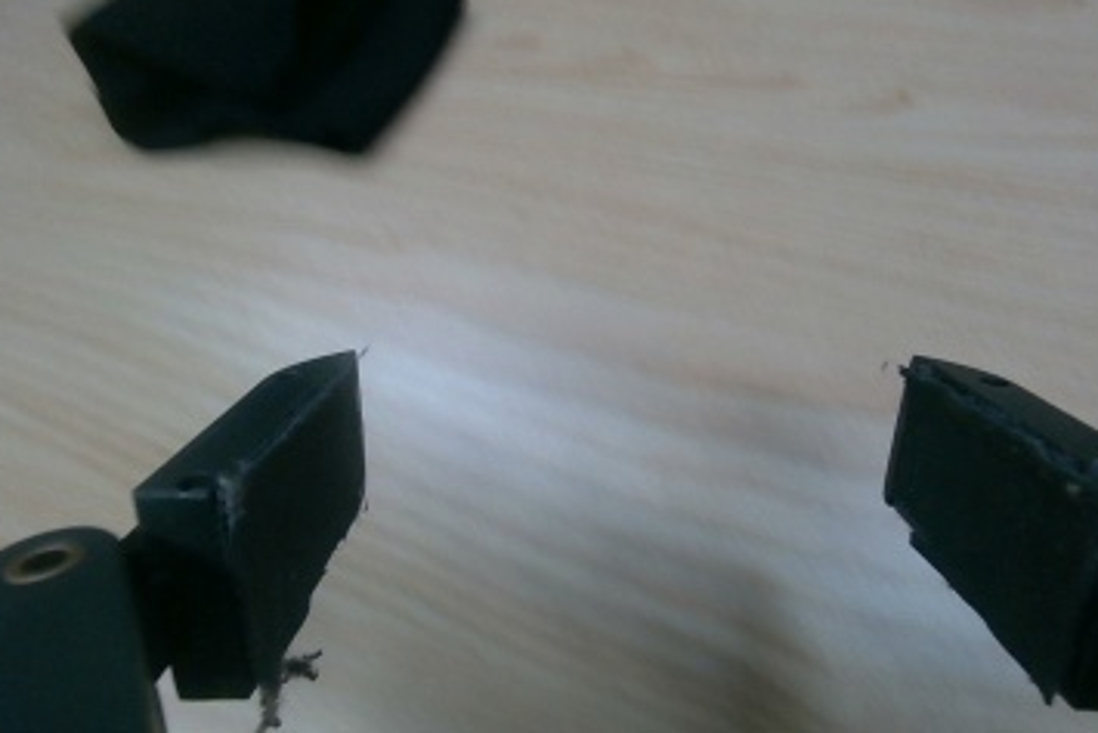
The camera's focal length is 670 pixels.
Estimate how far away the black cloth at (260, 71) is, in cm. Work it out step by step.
Physical span ~ 10.4 cm
Opposite edges: (91, 71), (425, 71)
Apparent span = 425 - 91 = 334 px
Distance = focal length * physical span / apparent span = 670 * 10.4 / 334 = 20.9 cm
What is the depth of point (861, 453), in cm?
14.2
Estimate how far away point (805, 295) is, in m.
0.165
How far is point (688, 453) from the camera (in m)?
0.146
